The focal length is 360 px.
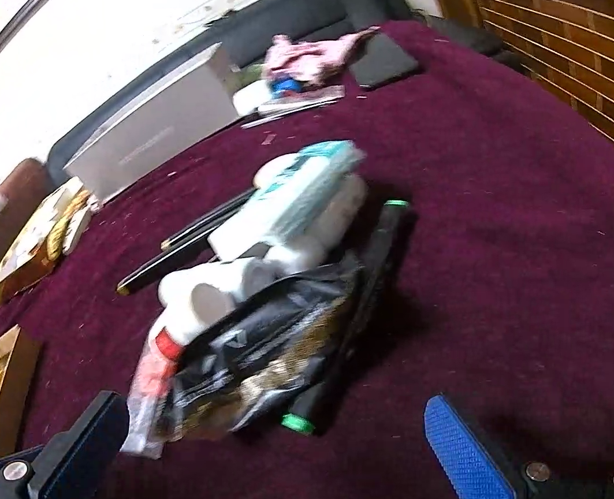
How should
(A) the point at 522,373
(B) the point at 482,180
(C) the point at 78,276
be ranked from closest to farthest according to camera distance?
(A) the point at 522,373 < (B) the point at 482,180 < (C) the point at 78,276

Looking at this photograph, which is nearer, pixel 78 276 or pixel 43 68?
pixel 78 276

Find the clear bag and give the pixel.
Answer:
(145,424)

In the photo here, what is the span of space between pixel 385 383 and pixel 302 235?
0.308ft

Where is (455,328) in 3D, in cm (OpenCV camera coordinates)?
(7.2, 3.6, 15.8)

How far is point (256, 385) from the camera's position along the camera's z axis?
0.156 metres

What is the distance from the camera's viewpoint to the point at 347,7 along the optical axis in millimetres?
1204

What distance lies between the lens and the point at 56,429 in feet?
0.727

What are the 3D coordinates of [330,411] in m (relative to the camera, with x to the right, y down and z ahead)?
(0.012, 0.076, 0.155)

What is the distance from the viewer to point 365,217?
0.238 metres

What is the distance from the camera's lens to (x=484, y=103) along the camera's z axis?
272mm

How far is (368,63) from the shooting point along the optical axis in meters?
0.406

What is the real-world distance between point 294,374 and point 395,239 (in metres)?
0.097

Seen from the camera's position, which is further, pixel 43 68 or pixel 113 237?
pixel 43 68

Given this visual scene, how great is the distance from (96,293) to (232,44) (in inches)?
51.44

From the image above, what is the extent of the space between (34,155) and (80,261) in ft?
5.887

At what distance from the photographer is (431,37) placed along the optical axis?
0.401 metres

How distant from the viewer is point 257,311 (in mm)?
161
